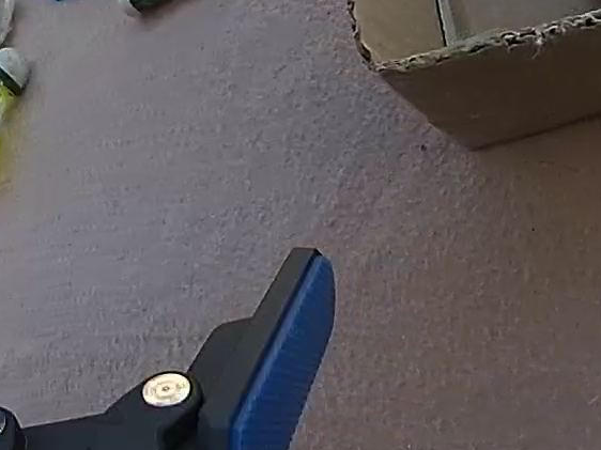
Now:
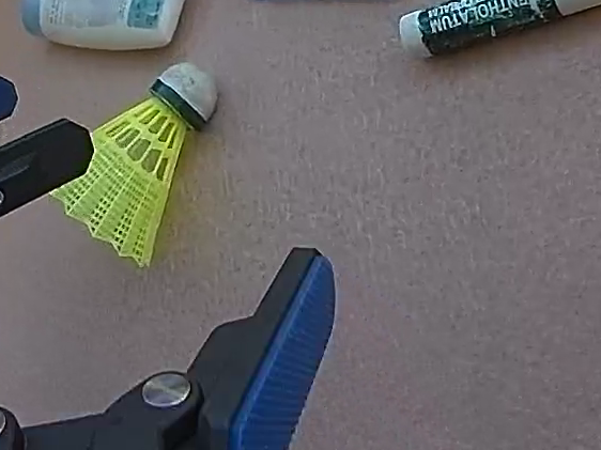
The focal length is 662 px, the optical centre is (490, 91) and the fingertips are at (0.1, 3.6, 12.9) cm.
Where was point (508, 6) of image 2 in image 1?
out of view
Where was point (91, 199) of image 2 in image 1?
out of view
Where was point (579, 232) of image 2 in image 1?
[207, 108]
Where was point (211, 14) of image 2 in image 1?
[29, 16]
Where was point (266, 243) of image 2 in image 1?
[50, 161]
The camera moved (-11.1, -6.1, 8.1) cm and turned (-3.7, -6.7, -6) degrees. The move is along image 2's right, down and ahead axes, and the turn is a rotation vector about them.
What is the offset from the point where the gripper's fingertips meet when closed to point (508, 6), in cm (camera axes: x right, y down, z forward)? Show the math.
Same point in image 1: out of view, so can't triangulate
Depth ≈ 20.5 cm
Right of the camera = (x - centre x) * depth / focal length = (508 - 490) * 20.5 / 662 = 0.6 cm
Down from the camera = (y - centre y) * depth / focal length = (6 - 91) * 20.5 / 662 = -2.6 cm
Offset = (right, down, depth) - fingertips = (0.6, -2.6, 20.5) - (0.1, 3.6, 12.9) = (0.5, -6.2, 7.6) cm
Between the fingers? no
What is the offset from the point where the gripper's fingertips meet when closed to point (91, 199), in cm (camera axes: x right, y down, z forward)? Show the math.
Same point in image 1: out of view, so can't triangulate
Depth ≈ 21.0 cm
Right of the camera ≈ -14.7 cm
Down from the camera ≈ 4.0 cm
Offset = (right, down, depth) - fingertips = (-14.7, 4.0, 21.0) - (0.1, 3.6, 12.9) = (-14.8, 0.4, 8.1) cm
Between the fingers? no
